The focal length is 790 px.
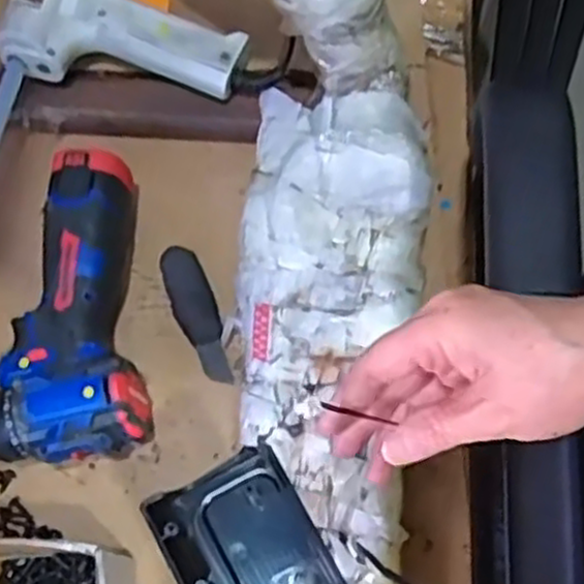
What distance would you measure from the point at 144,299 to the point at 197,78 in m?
0.160

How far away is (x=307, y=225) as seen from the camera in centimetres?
53.8

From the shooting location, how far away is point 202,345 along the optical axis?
1.810 feet

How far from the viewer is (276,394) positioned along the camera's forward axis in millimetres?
506

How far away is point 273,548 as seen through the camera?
365 mm

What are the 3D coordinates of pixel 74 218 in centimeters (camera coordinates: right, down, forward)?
(-14.3, -4.5, 54.1)

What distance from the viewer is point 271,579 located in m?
0.356

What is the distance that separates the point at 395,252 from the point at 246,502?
0.214 meters

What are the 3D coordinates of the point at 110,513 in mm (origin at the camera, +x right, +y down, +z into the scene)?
(-125, 151, 521)

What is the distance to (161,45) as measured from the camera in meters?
0.596

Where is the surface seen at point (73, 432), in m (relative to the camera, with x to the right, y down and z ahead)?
(-0.137, 0.089, 0.488)

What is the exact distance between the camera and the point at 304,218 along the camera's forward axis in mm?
539

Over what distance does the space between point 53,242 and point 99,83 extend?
141mm

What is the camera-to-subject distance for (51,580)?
483 mm

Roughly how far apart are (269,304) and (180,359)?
7.8 cm

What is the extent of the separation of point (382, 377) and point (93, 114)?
0.364 meters

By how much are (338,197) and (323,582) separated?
27.0 cm

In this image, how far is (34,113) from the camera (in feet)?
1.999
